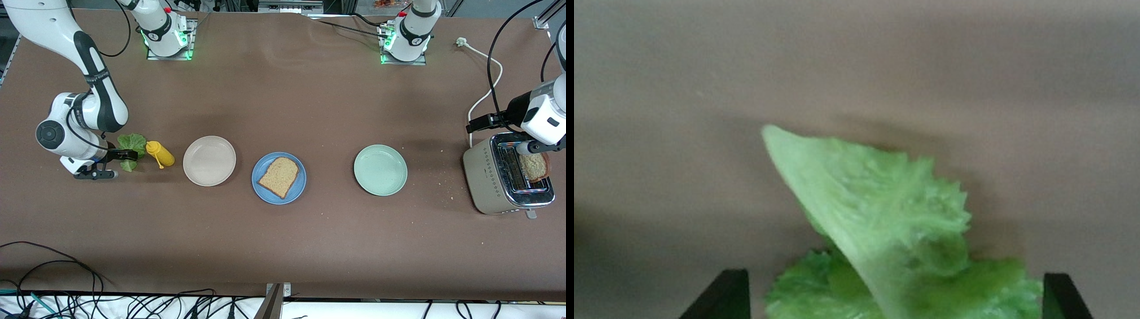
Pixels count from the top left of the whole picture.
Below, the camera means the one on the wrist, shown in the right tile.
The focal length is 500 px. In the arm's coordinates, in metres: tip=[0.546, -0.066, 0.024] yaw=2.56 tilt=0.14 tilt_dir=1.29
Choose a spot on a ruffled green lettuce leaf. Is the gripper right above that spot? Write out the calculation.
Ruffled green lettuce leaf: pixel (892, 308)
Going straight down, the gripper lands at: (900, 284)
Error right in the image ≈ -0.003 m
Error up in the image ≈ -0.009 m
Image right, in the arm's axes = (cos(yaw), sin(yaw)) = (cos(2.56), sin(2.56)) = (-0.836, 0.549)
Image up, in the arm's axes = (-sin(yaw), cos(yaw)) = (-0.549, -0.836)
Move = error right * image right + error up * image up = -0.003 * (-0.836, 0.549) + (-0.009) * (-0.549, -0.836) = (0.007, 0.006) m
Goal = tip + move = (0.546, -0.066) + (0.007, 0.006) = (0.553, -0.060) m
Length of the move = sqrt(0.007^2 + 0.006^2) = 0.009 m
Lined up (within 0.02 m)? 0.009 < 0.02, so yes
